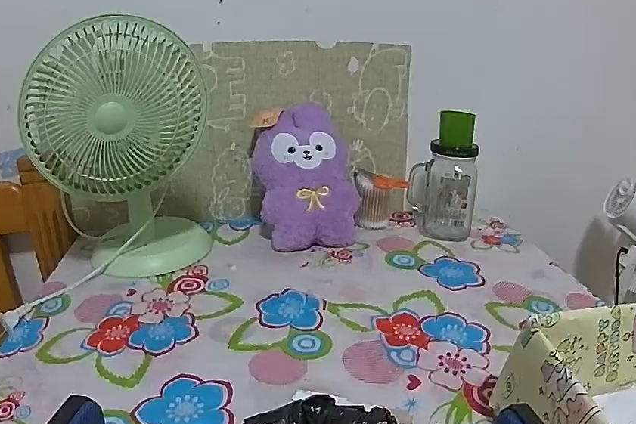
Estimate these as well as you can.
<question>If this photo were printed mirror-reversed across a two-page spread, which page would the green fan be on, right or left?</question>
<answer>Right.</answer>
<question>For someone opposite the camera, to bring the purple plush toy closer to the green fan, should I say move it to your right or left?</question>
<answer>Right.</answer>
